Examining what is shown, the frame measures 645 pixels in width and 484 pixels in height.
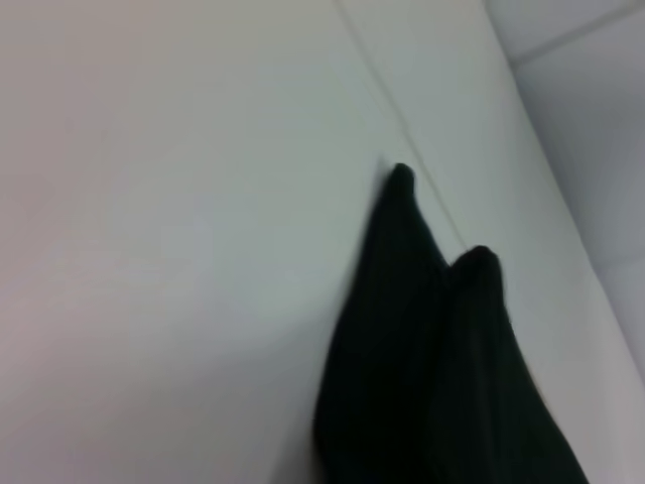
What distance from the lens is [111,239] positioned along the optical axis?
139mm

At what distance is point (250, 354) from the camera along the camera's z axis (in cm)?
16.9

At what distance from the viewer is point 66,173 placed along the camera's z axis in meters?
0.134

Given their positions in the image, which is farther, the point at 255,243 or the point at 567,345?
the point at 567,345

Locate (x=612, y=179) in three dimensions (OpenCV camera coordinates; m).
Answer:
(0.452, -0.101, 0.944)

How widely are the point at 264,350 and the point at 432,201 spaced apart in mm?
222

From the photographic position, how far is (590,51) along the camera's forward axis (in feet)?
2.822

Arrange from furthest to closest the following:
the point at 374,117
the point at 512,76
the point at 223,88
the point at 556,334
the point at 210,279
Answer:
1. the point at 512,76
2. the point at 556,334
3. the point at 374,117
4. the point at 223,88
5. the point at 210,279

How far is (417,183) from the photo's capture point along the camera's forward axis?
359 mm

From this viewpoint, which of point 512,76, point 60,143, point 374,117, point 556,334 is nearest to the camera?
point 60,143

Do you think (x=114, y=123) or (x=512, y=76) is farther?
(x=512, y=76)

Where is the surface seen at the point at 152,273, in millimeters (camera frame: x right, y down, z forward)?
(-39, 7, 147)

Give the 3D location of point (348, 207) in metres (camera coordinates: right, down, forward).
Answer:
(0.014, -0.017, 0.260)

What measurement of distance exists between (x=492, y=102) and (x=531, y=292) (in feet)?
0.823

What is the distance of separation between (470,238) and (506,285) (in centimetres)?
6.5

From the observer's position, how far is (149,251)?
14.8 centimetres

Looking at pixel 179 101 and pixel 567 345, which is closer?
pixel 179 101

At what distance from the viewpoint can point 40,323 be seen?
11.7 cm

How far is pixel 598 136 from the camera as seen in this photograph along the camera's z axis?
0.916m

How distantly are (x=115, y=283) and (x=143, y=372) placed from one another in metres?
0.020

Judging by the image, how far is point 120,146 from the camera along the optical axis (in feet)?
0.499

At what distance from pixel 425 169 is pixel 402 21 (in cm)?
13.6

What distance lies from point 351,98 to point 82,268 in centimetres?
20.6
